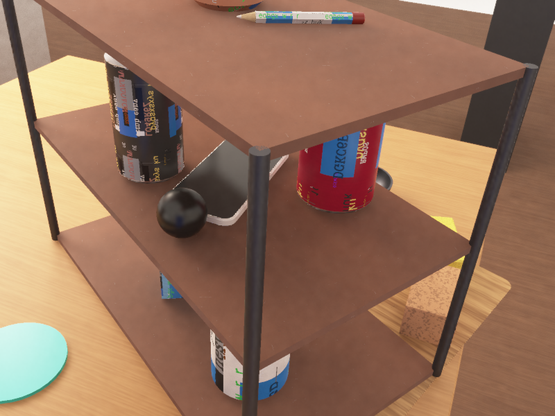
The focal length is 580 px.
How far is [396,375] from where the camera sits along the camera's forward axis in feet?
1.919

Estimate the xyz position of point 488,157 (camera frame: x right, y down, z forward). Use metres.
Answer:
(0.366, -0.087, 1.001)

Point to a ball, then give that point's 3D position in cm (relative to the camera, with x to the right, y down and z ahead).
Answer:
[182,213], at (-7.7, 0.4, 46.3)

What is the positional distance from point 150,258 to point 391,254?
0.661ft

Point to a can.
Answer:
[143, 127]

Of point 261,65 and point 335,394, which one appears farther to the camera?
point 335,394

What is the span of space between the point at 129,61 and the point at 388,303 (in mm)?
433

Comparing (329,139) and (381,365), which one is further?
(381,365)

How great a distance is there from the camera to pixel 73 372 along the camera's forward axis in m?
0.578

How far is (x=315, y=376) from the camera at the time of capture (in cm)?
57.8

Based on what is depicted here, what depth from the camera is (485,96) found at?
7.646 feet

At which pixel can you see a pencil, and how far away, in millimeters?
(304, 17), 464 millimeters

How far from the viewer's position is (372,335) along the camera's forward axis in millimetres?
628

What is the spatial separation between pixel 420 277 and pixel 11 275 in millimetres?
489

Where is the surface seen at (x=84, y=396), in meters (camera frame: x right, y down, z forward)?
(-0.186, 0.182, 0.555)

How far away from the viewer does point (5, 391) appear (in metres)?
0.550

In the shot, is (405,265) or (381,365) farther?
(381,365)

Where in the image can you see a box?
(429, 306)

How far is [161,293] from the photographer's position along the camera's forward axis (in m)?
0.653

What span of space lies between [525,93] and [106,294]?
0.482 metres

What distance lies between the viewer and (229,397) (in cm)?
55.2
